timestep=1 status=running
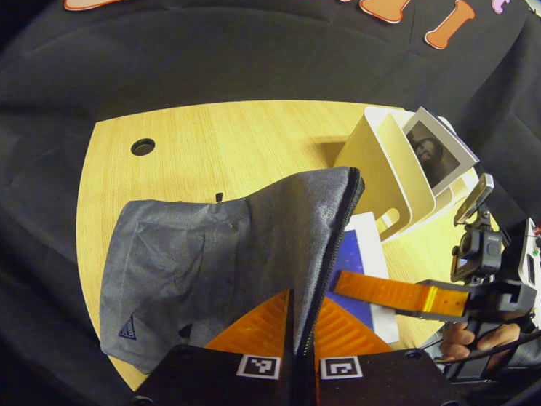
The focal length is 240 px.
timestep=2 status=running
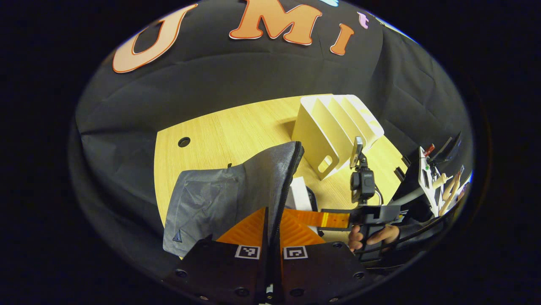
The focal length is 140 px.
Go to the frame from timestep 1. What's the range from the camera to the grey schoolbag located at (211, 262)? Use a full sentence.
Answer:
The grey schoolbag located at (211, 262) appears at a camera distance of 33.1 cm.
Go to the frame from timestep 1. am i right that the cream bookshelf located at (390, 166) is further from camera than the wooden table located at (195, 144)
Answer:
No.
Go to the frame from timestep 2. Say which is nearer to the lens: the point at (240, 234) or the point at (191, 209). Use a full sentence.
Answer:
When the point at (240, 234) and the point at (191, 209) are compared by distance to the camera, the closer is the point at (240, 234).
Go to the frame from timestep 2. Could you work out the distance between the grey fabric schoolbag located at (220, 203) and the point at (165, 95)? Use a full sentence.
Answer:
The actual distance between the grey fabric schoolbag located at (220, 203) and the point at (165, 95) is close to 51.1 cm.
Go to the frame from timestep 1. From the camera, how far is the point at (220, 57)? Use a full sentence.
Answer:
The point at (220, 57) appears at a camera distance of 43.8 cm.
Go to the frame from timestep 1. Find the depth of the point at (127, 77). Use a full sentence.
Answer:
The depth of the point at (127, 77) is 39.3 cm.
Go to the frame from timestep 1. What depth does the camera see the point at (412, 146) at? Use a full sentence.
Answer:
Seen from the camera, the point at (412, 146) lies at a depth of 41.1 cm.
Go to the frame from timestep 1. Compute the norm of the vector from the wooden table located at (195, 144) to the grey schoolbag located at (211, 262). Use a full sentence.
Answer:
The Euclidean distance from the wooden table located at (195, 144) to the grey schoolbag located at (211, 262) measures 31.3 cm.
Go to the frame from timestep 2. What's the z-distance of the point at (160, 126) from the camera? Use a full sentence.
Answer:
The image puts the point at (160, 126) at a depth of 49.1 cm.
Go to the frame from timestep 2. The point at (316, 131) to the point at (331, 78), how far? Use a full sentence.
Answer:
Measured point to point, the point at (316, 131) and the point at (331, 78) are 63.1 cm apart.
